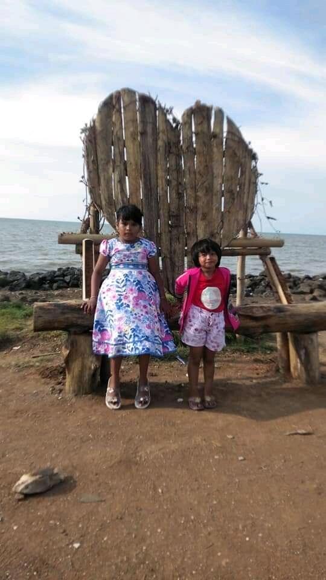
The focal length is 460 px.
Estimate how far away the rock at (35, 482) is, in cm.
261.9
